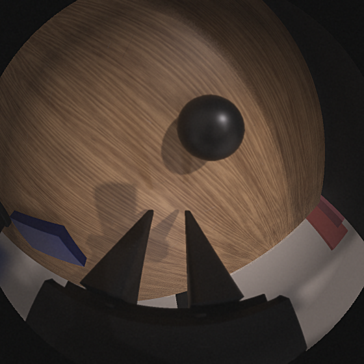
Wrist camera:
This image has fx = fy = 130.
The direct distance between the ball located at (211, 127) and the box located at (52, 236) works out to 23 cm.
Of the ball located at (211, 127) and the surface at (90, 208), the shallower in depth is the ball located at (211, 127).
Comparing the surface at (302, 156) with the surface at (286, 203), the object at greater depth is the surface at (286, 203).
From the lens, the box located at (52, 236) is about 11 cm away.
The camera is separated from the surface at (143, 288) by 30 cm.
